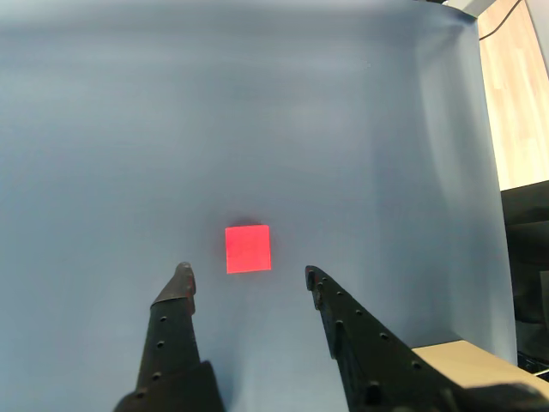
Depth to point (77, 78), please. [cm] 20.9 cm
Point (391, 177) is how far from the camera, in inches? 9.4 in
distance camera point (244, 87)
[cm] 22.7 cm
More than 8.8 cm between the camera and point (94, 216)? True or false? true
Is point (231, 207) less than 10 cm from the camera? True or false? false
